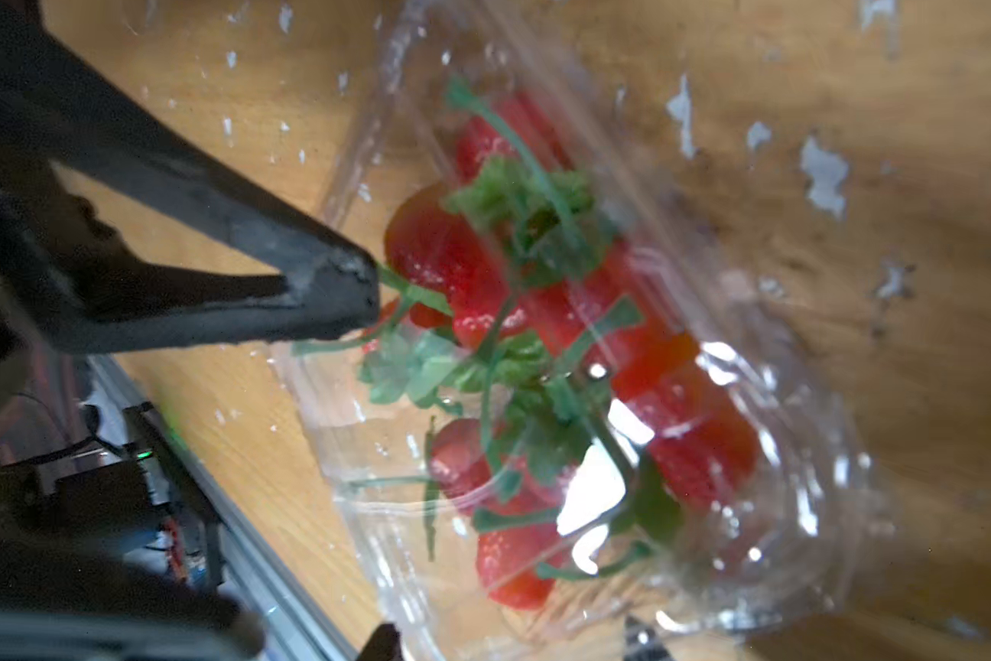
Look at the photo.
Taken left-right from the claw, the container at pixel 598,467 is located 2 cm right.
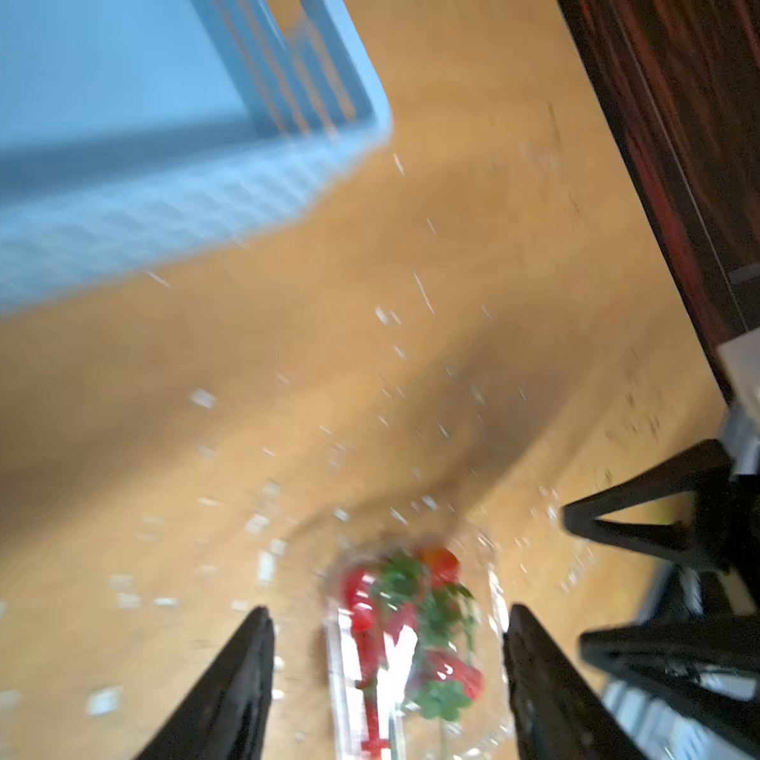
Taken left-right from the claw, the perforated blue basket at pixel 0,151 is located 16 cm left.
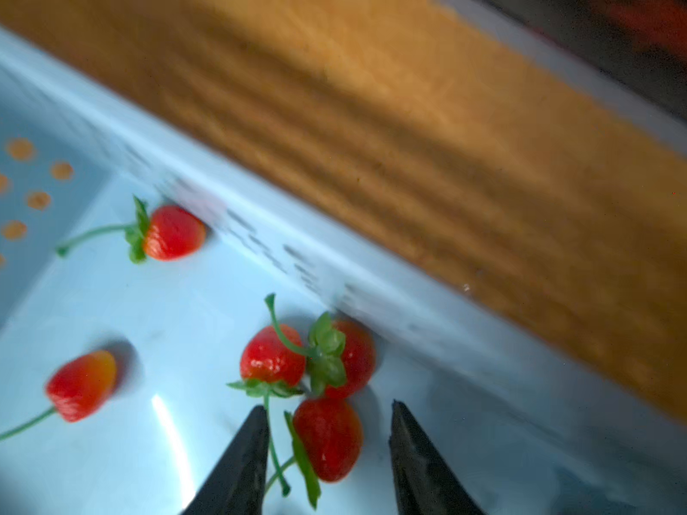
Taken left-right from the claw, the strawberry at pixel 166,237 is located 6 cm left.
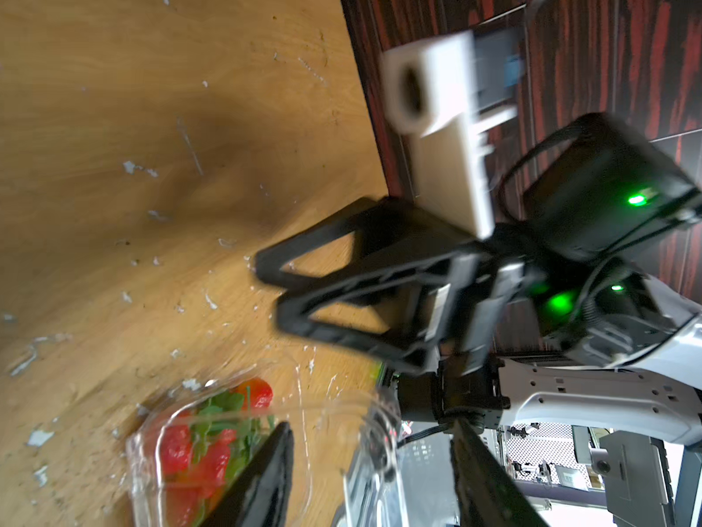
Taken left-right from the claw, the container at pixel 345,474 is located 2 cm left.
